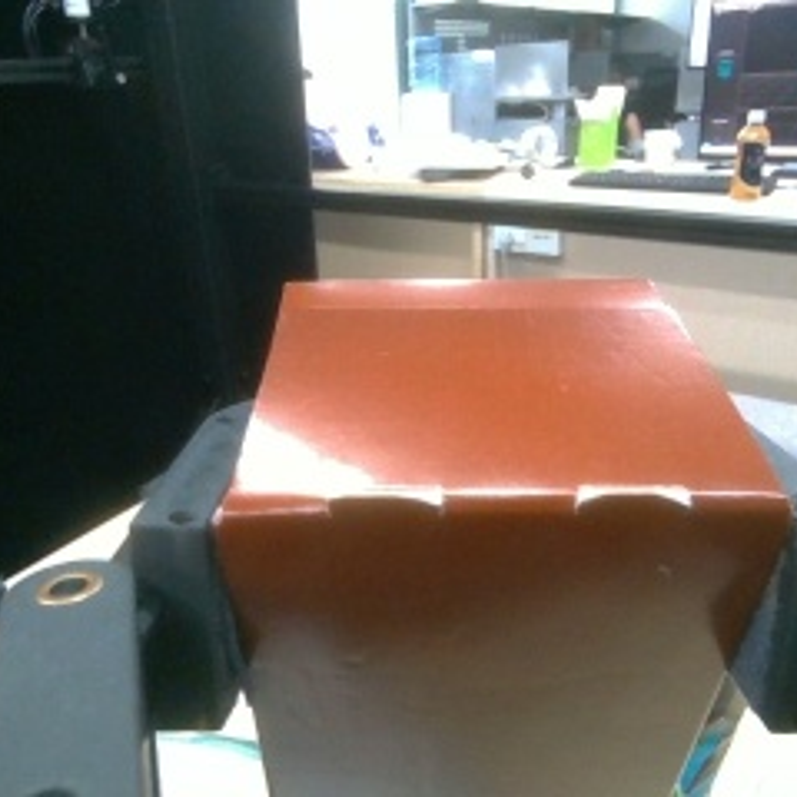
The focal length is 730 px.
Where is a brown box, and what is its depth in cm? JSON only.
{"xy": [503, 529], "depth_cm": 7.0}
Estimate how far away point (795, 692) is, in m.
0.07
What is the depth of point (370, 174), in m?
1.83
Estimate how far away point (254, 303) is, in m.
1.58
